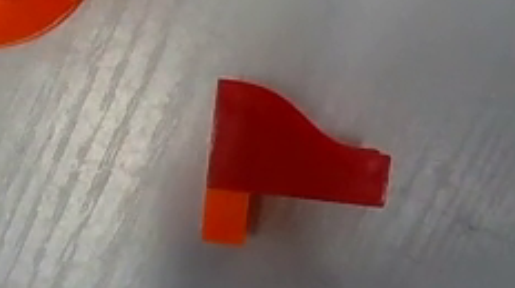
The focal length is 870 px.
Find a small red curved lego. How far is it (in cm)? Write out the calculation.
Pixel: (267, 149)
Opposite edges: (209, 159), (387, 180)
Apparent size = √((387 − 209)² + (180 − 159)²) = 179 px
Physical size ≈ 3.4 cm
Distance = focal length × physical size ÷ apparent size = 870 × 3.4 ÷ 179 = 16.5 cm
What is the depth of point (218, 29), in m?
0.161
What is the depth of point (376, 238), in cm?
16.9
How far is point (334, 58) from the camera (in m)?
0.163
